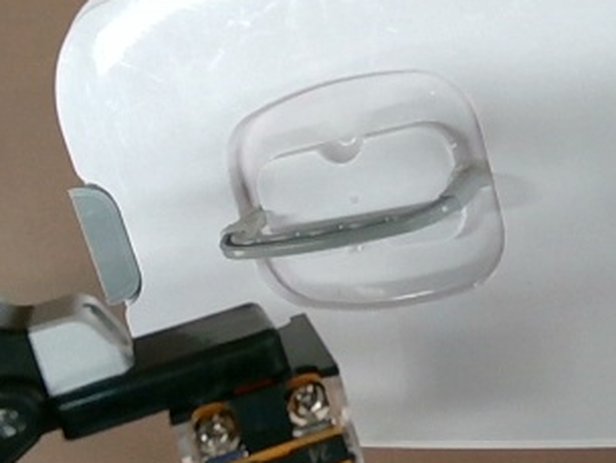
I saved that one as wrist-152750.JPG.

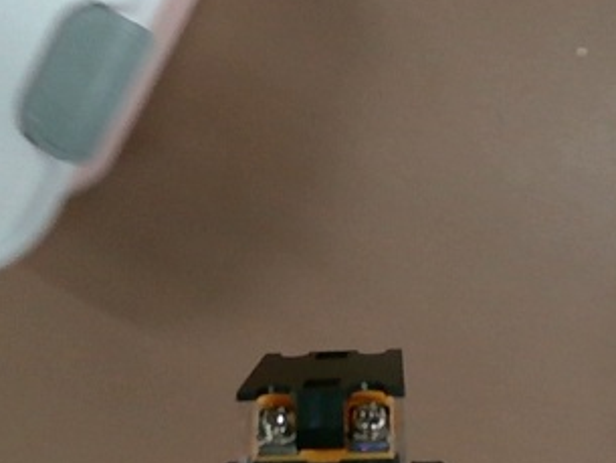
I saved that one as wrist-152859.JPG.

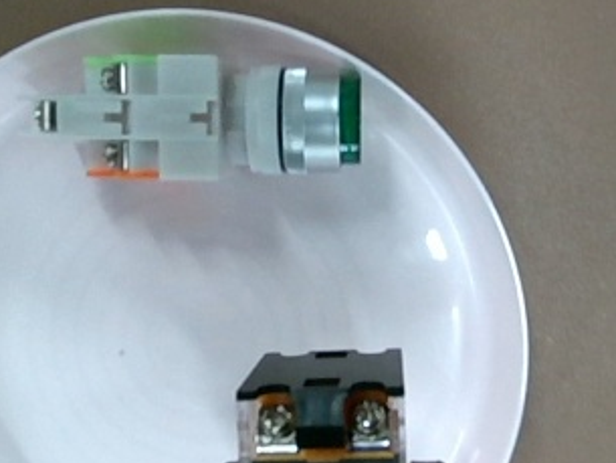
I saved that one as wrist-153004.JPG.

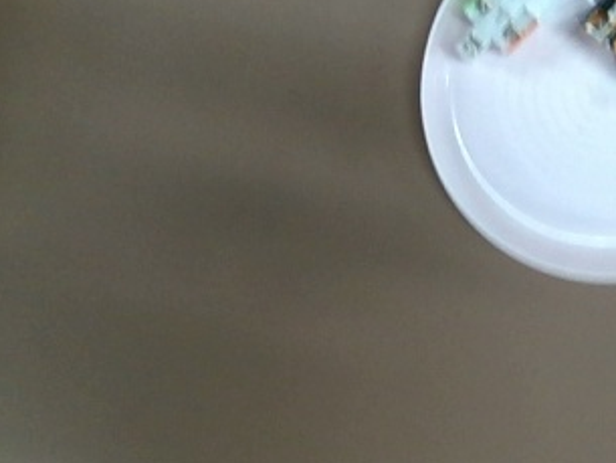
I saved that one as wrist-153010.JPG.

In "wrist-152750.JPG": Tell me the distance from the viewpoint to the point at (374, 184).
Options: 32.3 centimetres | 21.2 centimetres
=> 32.3 centimetres
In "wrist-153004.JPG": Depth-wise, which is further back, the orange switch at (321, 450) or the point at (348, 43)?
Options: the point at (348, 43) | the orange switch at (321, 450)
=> the point at (348, 43)
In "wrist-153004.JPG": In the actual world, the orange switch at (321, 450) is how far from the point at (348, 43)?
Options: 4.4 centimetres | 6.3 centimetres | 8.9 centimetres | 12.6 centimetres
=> 12.6 centimetres
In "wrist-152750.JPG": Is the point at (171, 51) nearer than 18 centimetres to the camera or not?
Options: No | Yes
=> No
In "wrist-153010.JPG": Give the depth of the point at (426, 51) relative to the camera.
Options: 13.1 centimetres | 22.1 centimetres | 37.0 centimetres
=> 37.0 centimetres
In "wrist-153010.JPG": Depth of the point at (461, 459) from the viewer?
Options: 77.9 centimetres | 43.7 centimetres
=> 43.7 centimetres
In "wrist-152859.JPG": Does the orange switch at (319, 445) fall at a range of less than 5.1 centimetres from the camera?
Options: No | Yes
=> No
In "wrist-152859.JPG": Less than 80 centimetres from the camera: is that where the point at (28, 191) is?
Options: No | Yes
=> Yes
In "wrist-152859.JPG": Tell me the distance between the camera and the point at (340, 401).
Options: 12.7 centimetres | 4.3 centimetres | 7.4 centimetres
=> 12.7 centimetres
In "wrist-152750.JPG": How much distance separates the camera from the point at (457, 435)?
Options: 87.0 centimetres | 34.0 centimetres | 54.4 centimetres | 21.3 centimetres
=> 34.0 centimetres
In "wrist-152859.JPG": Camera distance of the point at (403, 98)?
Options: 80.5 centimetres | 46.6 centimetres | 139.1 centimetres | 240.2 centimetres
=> 46.6 centimetres
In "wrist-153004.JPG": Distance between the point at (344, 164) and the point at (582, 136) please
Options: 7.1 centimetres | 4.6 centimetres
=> 7.1 centimetres
